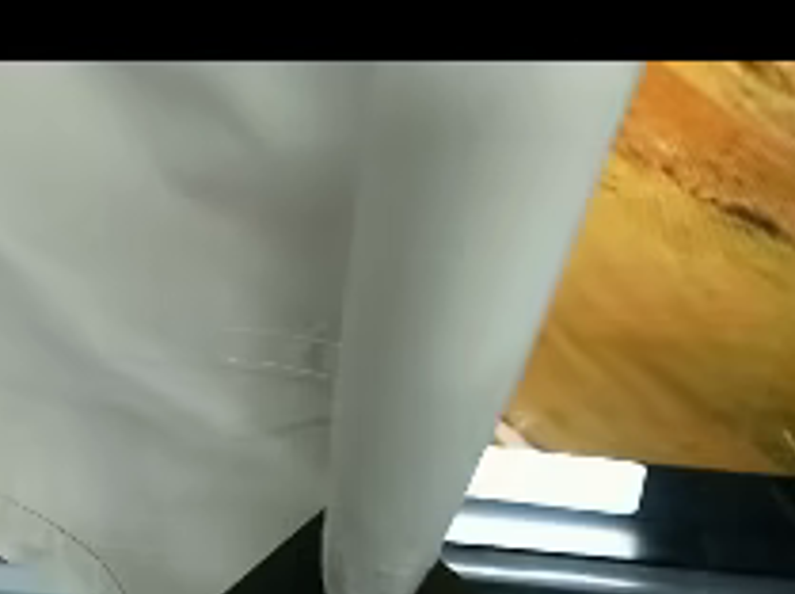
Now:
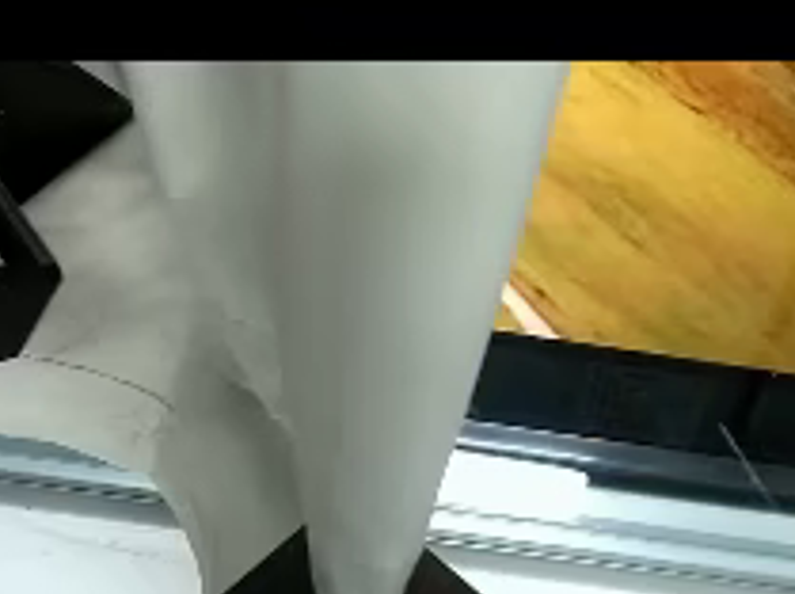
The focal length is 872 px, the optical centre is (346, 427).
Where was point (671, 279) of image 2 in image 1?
[704, 379]
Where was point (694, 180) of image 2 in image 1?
[727, 262]
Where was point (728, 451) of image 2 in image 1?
[789, 570]
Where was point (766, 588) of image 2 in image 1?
out of view
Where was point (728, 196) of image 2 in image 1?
[772, 277]
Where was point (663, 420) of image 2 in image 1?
[705, 538]
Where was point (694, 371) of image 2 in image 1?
[740, 481]
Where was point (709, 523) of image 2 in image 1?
out of view
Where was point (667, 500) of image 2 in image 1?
out of view
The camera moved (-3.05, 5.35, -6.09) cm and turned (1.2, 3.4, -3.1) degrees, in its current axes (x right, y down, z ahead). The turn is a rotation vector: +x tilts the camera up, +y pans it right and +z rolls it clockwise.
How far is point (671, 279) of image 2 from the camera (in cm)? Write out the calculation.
Match in image 1: (704, 379)
Lens distortion: small
Without the rotation = (704, 379) rotated by (-1.2, -3.4, 3.1) degrees = (646, 416)
Disparity in y = 416 - 279 = 137 px
Pixels from centre = 416 - 427 = -11 px
Depth = (focal length * move down - pixels from centre * move ahead) / disparity = (872 * 5.35 - (-11) * (-6.09)) / 137 = (4665.2 - 66.99) / 137 = 4598.21 / 137 = 33.6 cm
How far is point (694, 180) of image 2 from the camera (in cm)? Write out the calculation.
Match in image 1: (727, 262)
Lens distortion: small
Without the rotation = (727, 262) rotated by (-1.2, -3.4, 3.1) degrees = (673, 303)
Disparity in y = 303 - 180 = 123 px
Pixels from centre = 303 - 427 = -124 px
Depth = (focal length * move down - pixels from centre * move ahead) / disparity = (872 * 5.35 - (-124) * (-6.09)) / 123 = (4665.2 - 755.16) / 123 = 3910.04 / 123 = 31.8 cm
